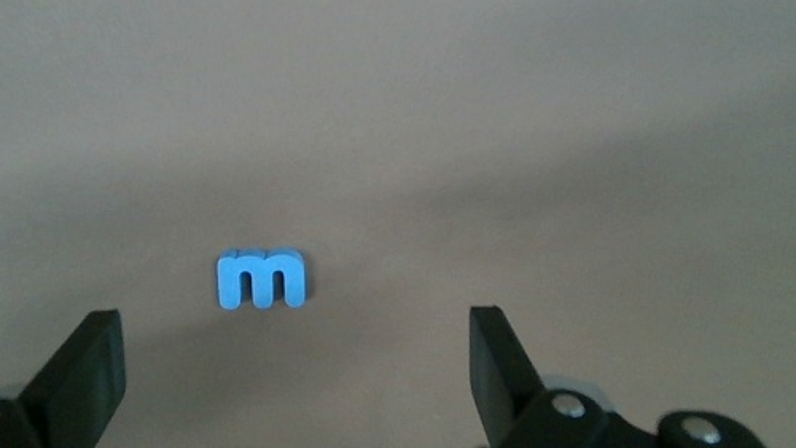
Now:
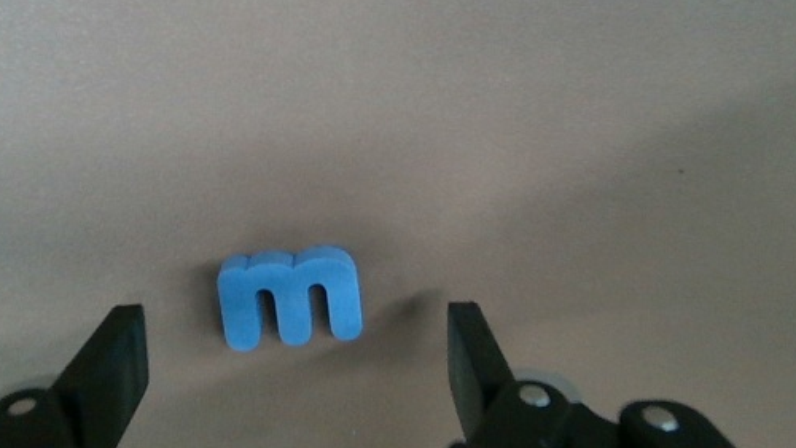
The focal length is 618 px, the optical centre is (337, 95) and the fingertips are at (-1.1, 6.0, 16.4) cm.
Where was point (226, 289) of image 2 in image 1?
[223, 268]
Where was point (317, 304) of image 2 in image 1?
[278, 284]
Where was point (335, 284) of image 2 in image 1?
[290, 272]
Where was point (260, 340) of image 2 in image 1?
[241, 302]
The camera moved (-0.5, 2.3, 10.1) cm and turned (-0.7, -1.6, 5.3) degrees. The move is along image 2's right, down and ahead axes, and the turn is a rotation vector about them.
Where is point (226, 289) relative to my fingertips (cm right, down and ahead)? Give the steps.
In image 1: (223, 268)
Lens distortion: small
Corrected for the turn = (223, 268) rotated by (0.7, 1.6, -5.3) degrees = (257, 268)
Shift in x = 257 − 226 = 31 px
Pixels from centre = 257 − 337 = -80 px
Depth = (focal length × move right − pixels from centre × move ahead) / shift = (618 × (-0.5) − (-80) × 10.1) / 31 = (-309 − (-808)) / 31 = 499 / 31 = 16.1 cm
Right of the camera = (x − centre x) × depth / focal length = (226 − 337) × 16.1 / 618 = -2.9 cm
Down from the camera = (y − centre y) × depth / focal length = (289 − 95) × 16.1 / 618 = 5.1 cm
From the fingertips = (right, down, depth) − fingertips = (-2.9, 5.1, 16.1) − (-1.1, 6.0, 16.4) = (-1.8, -0.9, -0.3) cm
If I closed now, would that point be between the fingertips? yes
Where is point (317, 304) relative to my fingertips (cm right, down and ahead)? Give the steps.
In image 1: (278, 284)
Lens distortion: small
Corrected for the turn = (278, 284) rotated by (0.7, 1.6, -5.3) degrees = (313, 279)
Shift in y = 279 − 304 = -25 px
Pixels from centre = 279 − 95 = 184 px
Depth = (focal length × move down − pixels from centre × move ahead) / shift = (618 × 2.3 − 184 × 10.1) / (-25) = (1421.4 − 1858.4) / (-25) = -437 / (-25) = 17.5 cm
Right of the camera = (x − centre x) × depth / focal length = (317 − 337) × 17.5 / 618 = -0.6 cm
Down from the camera = (y − centre y) × depth / focal length = (304 − 95) × 17.5 / 618 = 5.9 cm
From the fingertips = (right, down, depth) − fingertips = (-0.6, 5.9, 17.5) − (-1.1, 6.0, 16.4) = (0.5, -0.1, 1.1) cm
If I closed now, would that point be between the fingertips? maybe
